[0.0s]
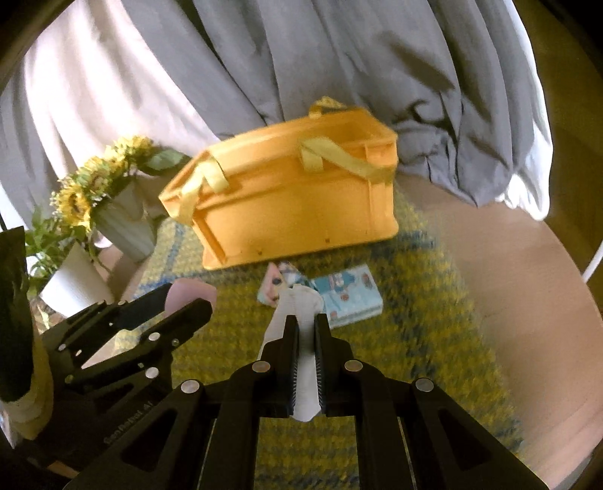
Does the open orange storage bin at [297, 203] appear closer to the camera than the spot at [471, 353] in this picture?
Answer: No
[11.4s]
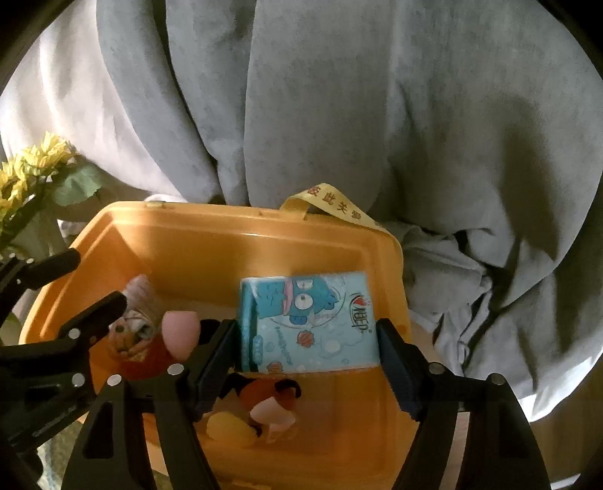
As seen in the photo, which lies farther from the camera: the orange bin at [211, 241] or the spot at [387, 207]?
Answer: The spot at [387, 207]
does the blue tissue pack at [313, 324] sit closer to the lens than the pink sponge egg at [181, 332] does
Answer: Yes
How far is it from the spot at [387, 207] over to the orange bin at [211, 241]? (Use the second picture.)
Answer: Around 21.5 centimetres
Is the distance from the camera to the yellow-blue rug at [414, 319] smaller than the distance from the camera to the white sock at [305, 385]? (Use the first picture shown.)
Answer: No
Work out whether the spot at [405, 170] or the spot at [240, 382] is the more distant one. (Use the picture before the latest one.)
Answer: The spot at [405, 170]
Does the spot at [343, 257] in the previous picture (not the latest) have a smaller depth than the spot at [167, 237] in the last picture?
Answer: No
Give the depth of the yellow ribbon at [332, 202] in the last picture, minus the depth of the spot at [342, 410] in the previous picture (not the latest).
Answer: 9.9 centimetres
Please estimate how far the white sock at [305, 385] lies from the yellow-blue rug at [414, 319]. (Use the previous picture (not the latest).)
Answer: Around 15.4 centimetres
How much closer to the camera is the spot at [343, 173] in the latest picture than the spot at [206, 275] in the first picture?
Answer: 14.4 centimetres
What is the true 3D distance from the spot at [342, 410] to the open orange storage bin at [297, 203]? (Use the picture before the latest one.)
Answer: Around 23.4 centimetres
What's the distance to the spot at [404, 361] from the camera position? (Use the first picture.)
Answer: Around 18.9 centimetres
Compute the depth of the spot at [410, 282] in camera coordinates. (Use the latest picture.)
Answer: Around 26.5 centimetres
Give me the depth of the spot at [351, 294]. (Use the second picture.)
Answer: Around 10.8 centimetres
